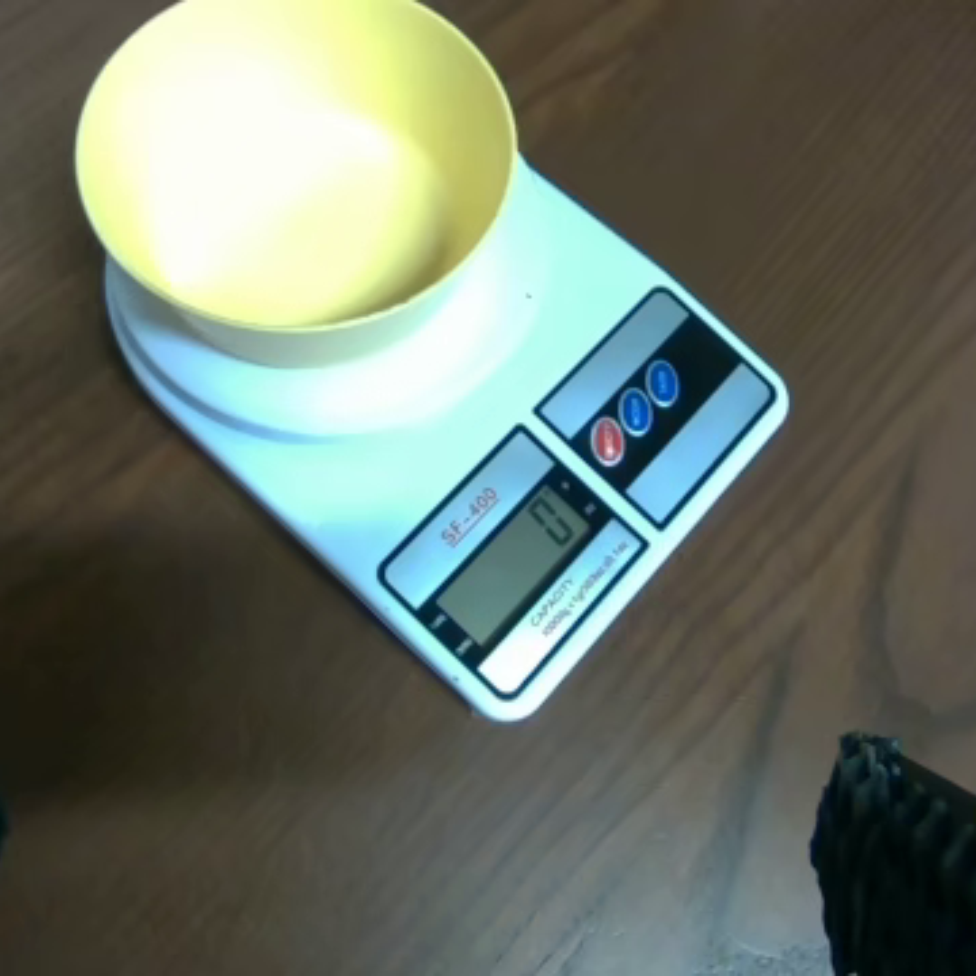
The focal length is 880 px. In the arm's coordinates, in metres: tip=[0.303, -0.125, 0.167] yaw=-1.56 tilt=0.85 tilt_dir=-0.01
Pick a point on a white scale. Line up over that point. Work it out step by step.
White scale: at (586, 516)
Going straight down, the gripper lands at: (393, 831)
Offset right in the image: about 0.058 m
Offset up in the image: about 0.092 m
Image right, in the arm's axes = (cos(yaw), sin(yaw)) = (cos(-1.56), sin(-1.56)) = (0.011, -1.000)
Image up, in the arm's axes = (-sin(yaw), cos(yaw)) = (1.000, 0.011)
Move = offset right * image right + offset up * image up = 0.058 * (0.011, -1.000) + 0.092 * (1.000, 0.011) = (0.093, -0.057) m
Goal = tip + move = (0.303, -0.125) + (0.093, -0.057) = (0.396, -0.182) m
Length of the move = sqrt(0.093^2 + (-0.057)^2) = 0.109 m
Lined up before the move (within 0.02 m)? 0.109 >= 0.02, so no
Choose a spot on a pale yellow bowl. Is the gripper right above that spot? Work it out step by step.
Pale yellow bowl: at (294, 166)
Going straight down, the gripper lands at: (393, 831)
Offset right in the image: about -0.036 m
Offset up in the image: about 0.198 m
Image right, in the arm's axes = (cos(yaw), sin(yaw)) = (cos(-1.56), sin(-1.56)) = (0.011, -1.000)
Image up, in the arm's axes = (-sin(yaw), cos(yaw)) = (1.000, 0.011)
Move = offset right * image right + offset up * image up = -0.036 * (0.011, -1.000) + 0.198 * (1.000, 0.011) = (0.198, 0.038) m
Goal = tip + move = (0.303, -0.125) + (0.198, 0.038) = (0.501, -0.087) m
Length of the move = sqrt(0.198^2 + 0.038^2) = 0.202 m
Lined up (within 0.02 m)? 0.202 >= 0.02, so no
